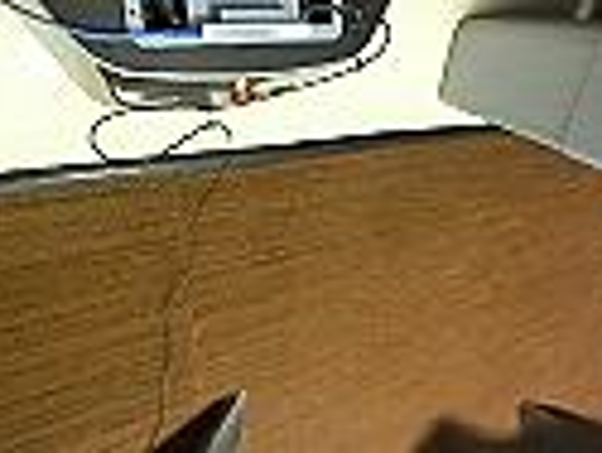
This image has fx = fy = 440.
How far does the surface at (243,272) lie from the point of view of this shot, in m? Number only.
1.023
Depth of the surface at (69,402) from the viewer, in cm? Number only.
97.7
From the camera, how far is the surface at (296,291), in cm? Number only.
114.0
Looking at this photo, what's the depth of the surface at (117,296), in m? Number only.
0.908
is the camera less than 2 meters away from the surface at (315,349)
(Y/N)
Y.
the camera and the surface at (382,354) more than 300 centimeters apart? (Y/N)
N.
